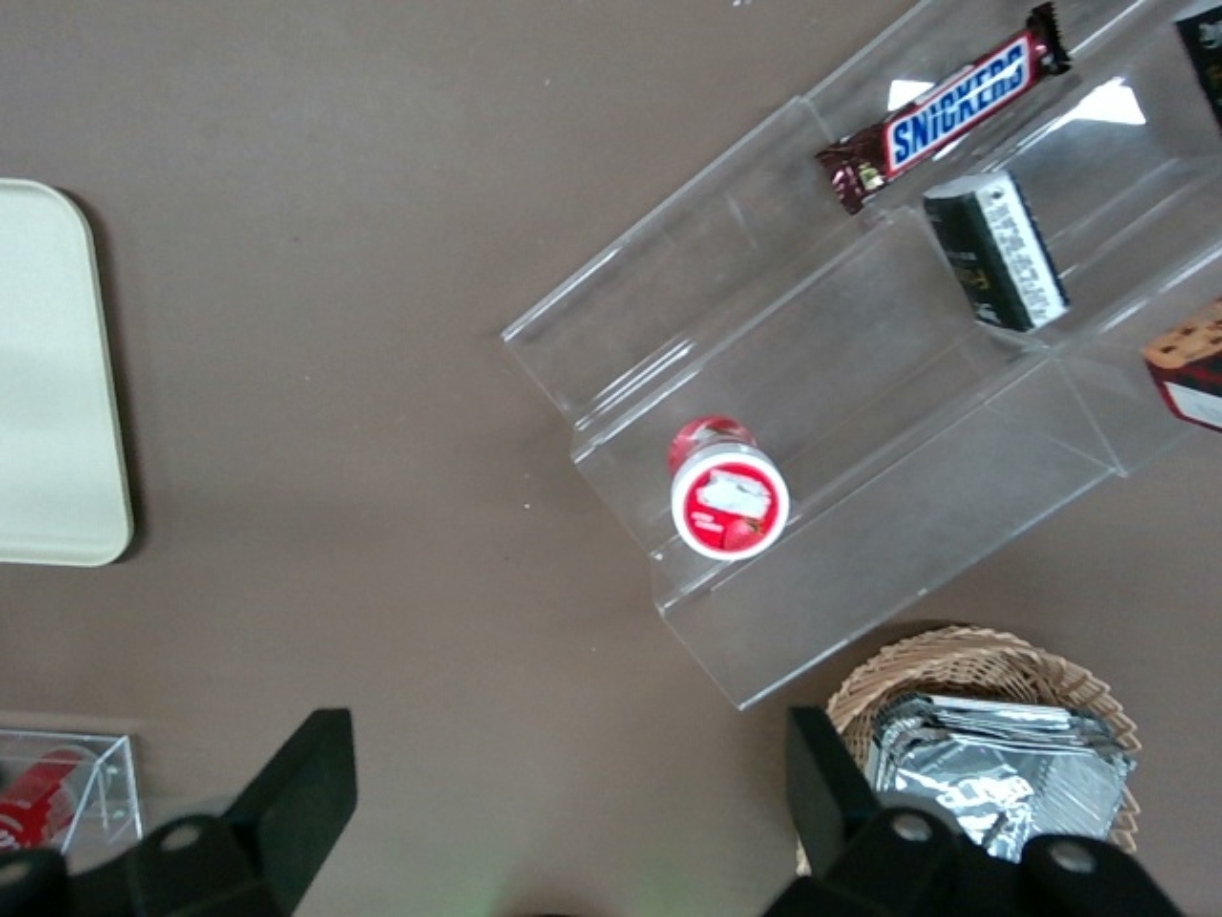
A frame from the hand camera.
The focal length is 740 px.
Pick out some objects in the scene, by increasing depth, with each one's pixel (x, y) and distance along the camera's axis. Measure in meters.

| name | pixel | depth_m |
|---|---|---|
| small black box | [984, 228] | 0.336 |
| red and white jar | [730, 501] | 0.343 |
| brown candy bar | [860, 165] | 0.421 |
| silver foil package | [1009, 774] | 0.514 |
| white plastic tray | [63, 488] | 0.528 |
| wicker basket | [970, 661] | 0.535 |
| red soda can | [41, 803] | 0.540 |
| clear acrylic tiered shelf | [105, 820] | 0.601 |

